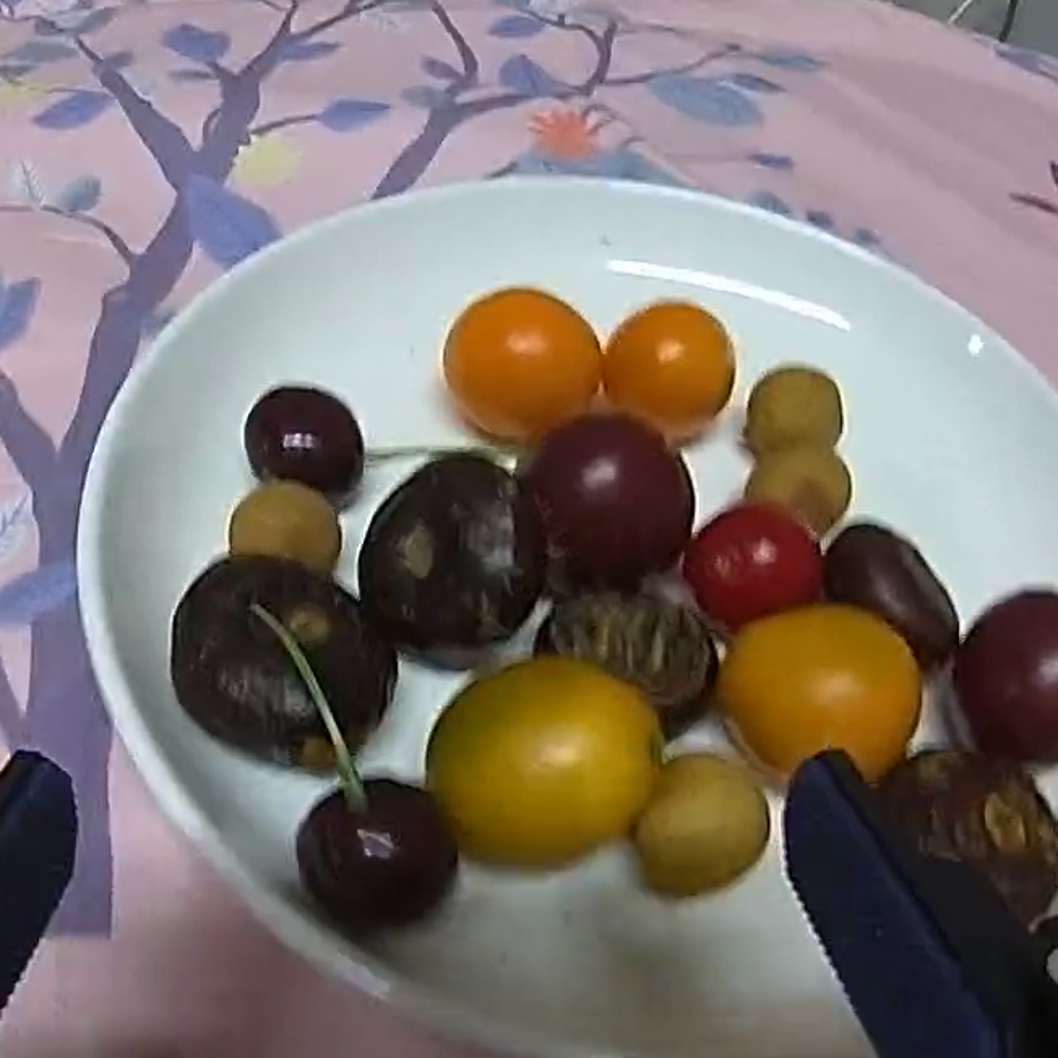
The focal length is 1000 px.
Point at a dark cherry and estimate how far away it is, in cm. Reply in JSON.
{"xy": [374, 865], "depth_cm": 14.9}
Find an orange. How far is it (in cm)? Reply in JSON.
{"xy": [518, 361], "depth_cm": 23.6}
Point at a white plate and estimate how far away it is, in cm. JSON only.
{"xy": [572, 967], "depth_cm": 16.2}
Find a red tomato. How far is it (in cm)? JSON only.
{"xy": [752, 565], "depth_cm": 19.8}
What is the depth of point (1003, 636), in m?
0.178
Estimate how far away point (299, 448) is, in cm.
22.2
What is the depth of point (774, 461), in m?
0.231
